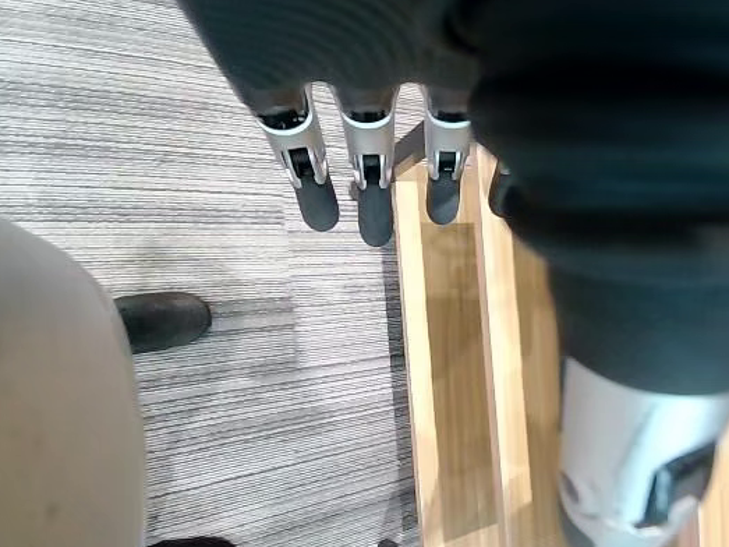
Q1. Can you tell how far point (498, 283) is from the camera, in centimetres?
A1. 32.3 cm

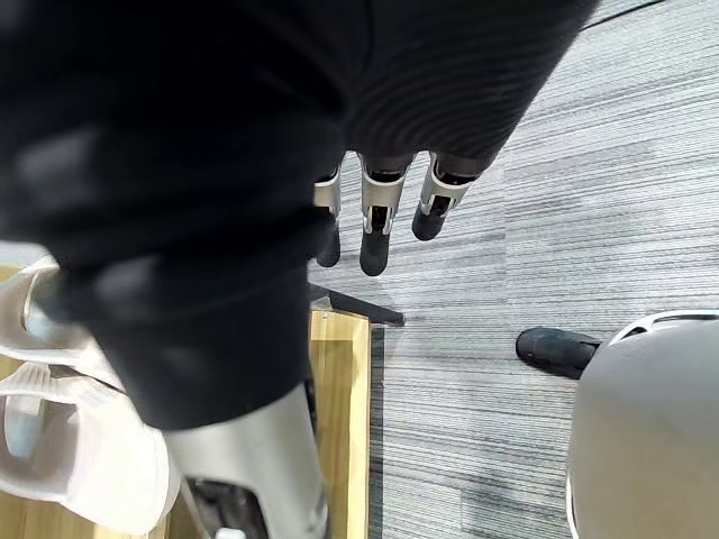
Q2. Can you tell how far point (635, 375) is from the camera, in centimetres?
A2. 11.9 cm

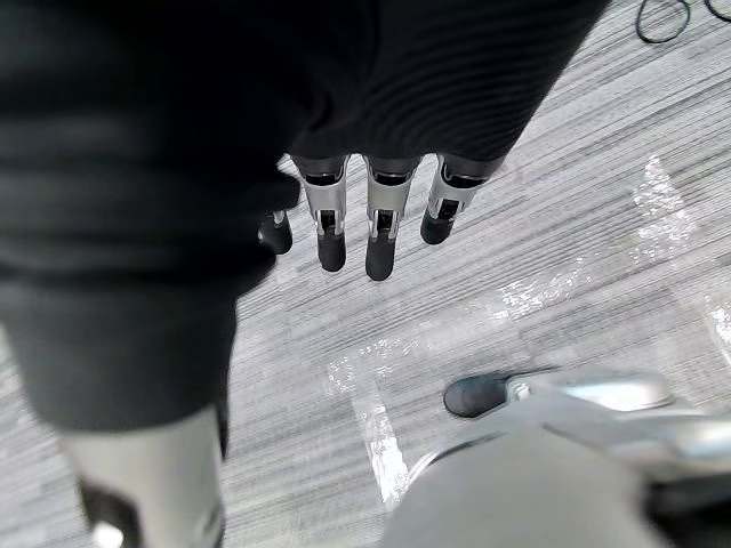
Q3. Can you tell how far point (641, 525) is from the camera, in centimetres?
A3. 11.3 cm

